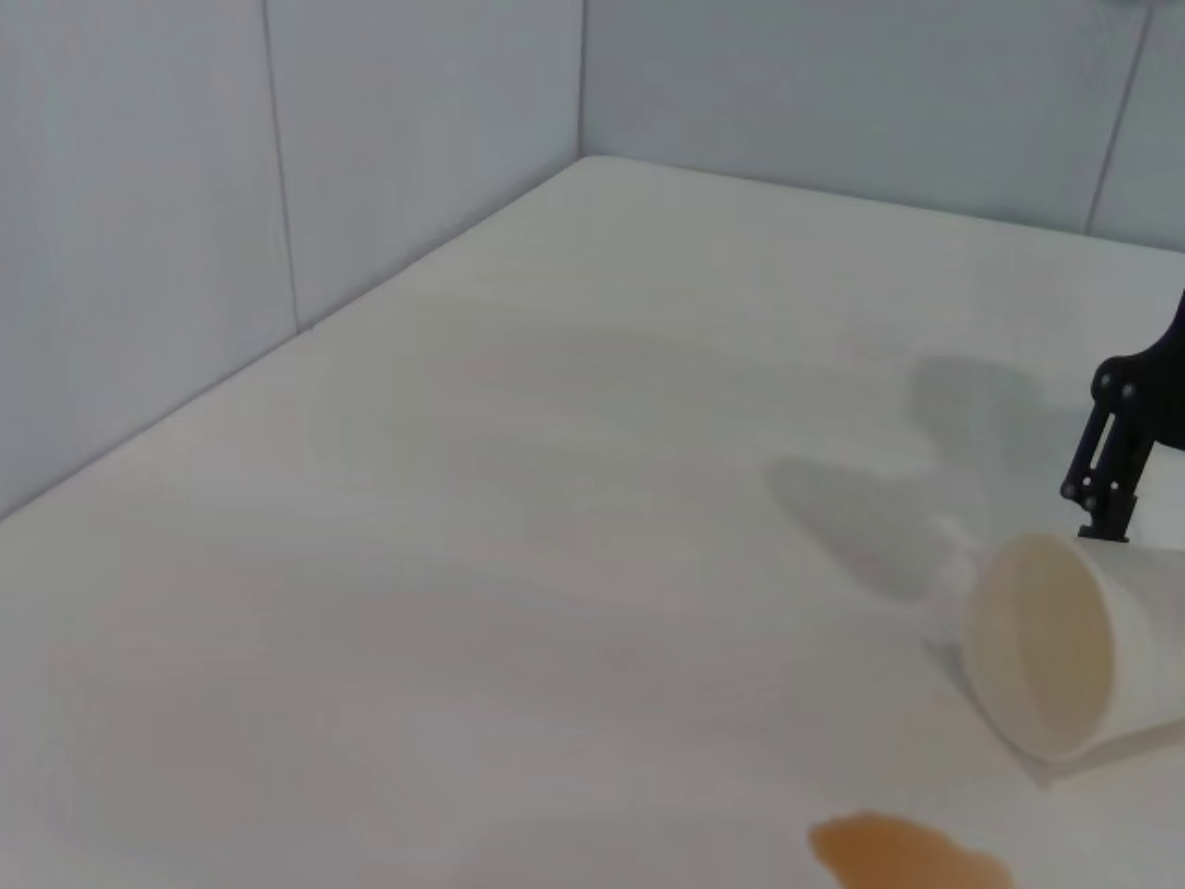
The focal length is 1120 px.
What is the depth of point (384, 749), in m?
0.37
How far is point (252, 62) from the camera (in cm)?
53.3
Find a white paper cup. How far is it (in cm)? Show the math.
Position in the image: (1076, 621)
Opposite edges: (1073, 539), (1073, 756)
Apparent size = 756 − 539 = 217 px
True size ≈ 7.0 cm
Distance = focal length × true size / apparent size = 1120 × 7.0 / 217 = 36.1 cm
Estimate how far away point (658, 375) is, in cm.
60.9
